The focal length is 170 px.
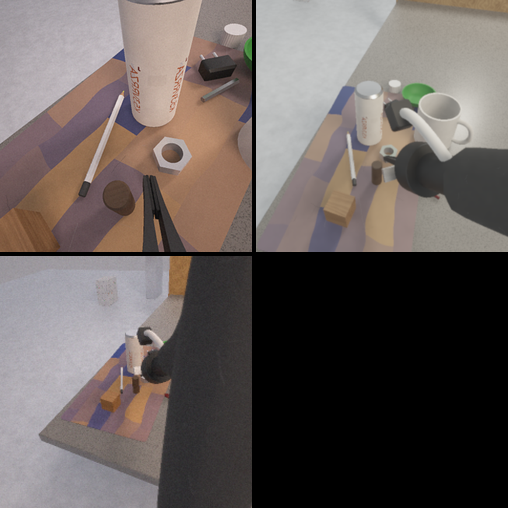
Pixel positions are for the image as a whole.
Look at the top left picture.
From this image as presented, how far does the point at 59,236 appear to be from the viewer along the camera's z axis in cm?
15.1

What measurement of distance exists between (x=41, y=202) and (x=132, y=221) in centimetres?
9.2

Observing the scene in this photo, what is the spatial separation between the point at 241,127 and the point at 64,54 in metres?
1.441

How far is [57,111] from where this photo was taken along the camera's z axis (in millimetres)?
227

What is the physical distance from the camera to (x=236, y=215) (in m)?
0.145

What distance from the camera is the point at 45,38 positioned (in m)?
1.509

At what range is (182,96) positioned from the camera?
21.8 centimetres

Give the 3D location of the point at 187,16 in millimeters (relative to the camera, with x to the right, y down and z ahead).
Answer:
(35, -63, 96)

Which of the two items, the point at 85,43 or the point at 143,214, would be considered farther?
the point at 85,43

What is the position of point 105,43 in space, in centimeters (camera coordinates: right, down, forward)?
(-16.8, -67.0, 137.2)

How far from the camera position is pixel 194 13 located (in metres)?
0.099

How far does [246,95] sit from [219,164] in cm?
10.4

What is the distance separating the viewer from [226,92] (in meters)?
0.214

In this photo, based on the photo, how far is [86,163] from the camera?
18.4cm

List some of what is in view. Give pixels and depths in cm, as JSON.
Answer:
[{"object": "nut", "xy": [176, 147], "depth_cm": 17.2}, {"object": "cylinder", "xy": [118, 198], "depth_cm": 11.2}, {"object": "block", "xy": [17, 234], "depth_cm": 12.1}, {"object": "plug", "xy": [216, 67], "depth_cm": 21.1}, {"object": "pencil", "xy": [101, 148], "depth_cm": 18.3}, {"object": "can", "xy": [156, 54], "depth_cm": 11.3}]

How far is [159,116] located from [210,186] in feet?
0.271
